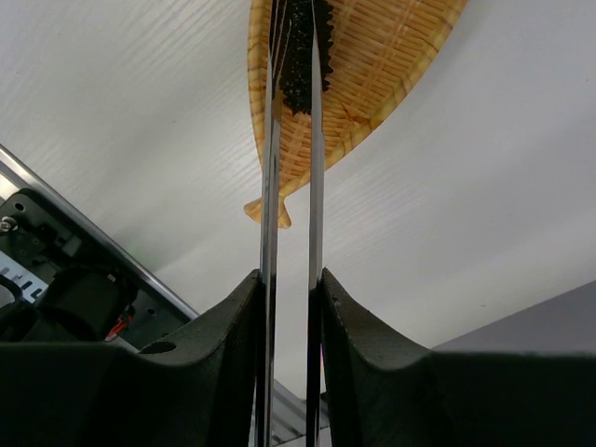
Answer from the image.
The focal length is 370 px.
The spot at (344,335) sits 8 centimetres from the camera.
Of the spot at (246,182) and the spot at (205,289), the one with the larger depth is the spot at (205,289).
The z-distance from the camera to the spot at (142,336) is 37 centimetres.
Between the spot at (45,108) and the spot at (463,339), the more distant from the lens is the spot at (463,339).
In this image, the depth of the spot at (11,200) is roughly 29 centimetres.
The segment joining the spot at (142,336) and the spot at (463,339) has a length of 32 centimetres.
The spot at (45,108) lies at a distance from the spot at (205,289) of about 19 centimetres.
